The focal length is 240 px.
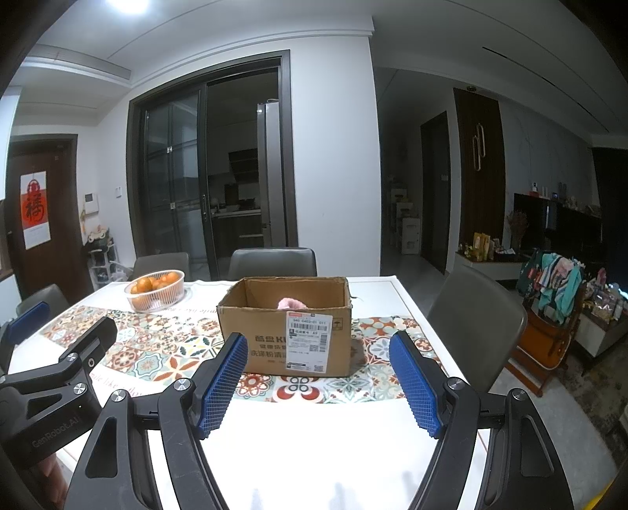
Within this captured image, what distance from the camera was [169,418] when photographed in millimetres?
59

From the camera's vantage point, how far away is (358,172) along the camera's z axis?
1510 millimetres

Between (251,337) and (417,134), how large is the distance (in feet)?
12.93

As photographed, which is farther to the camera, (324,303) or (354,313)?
(354,313)

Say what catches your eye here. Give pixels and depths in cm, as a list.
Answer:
- brown cardboard box [285, 326]: 38.5 cm
- white desk [314, 450]: 27.2 cm
- white paper label [309, 342]: 39.2 cm

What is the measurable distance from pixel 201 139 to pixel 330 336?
73.31 inches

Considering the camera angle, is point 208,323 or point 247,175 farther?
point 247,175

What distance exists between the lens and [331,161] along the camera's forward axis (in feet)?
4.91

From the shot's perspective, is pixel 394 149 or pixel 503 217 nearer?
pixel 503 217

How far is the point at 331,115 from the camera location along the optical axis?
138.8 cm

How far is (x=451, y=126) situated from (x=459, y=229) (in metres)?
1.21

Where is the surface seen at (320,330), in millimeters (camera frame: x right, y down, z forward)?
(4, 96, 383)

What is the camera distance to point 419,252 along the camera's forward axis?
3.59 m

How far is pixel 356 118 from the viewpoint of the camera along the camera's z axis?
1386 millimetres

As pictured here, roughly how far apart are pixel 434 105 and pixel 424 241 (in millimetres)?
2019

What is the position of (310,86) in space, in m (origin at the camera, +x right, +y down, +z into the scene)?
(-0.049, -1.265, 1.319)

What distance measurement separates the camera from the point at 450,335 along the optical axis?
0.55 metres

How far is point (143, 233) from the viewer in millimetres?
1828
